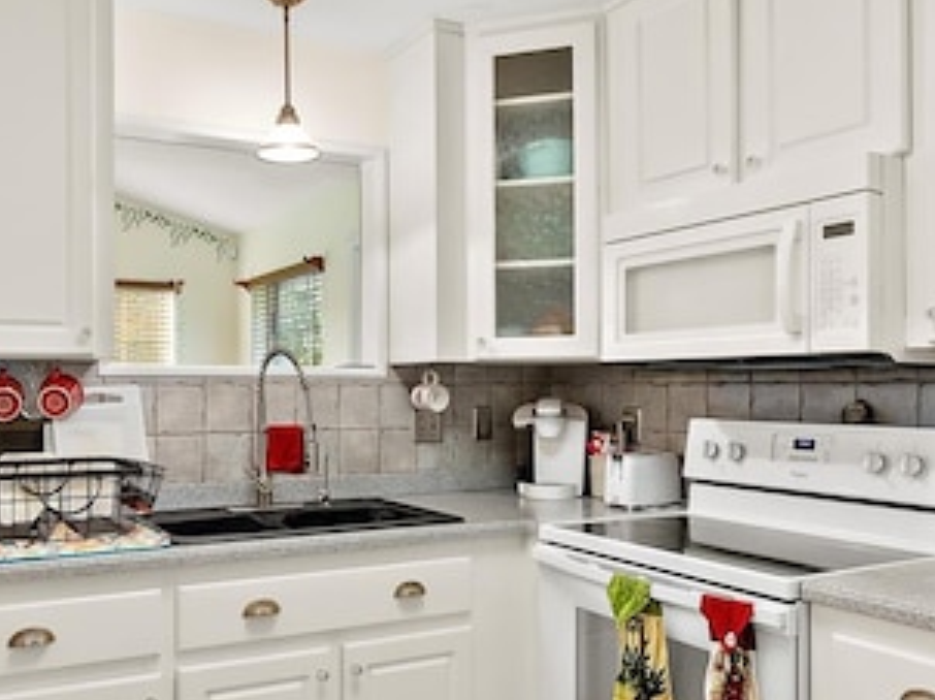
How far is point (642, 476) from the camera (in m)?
2.699
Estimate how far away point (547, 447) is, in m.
2.938
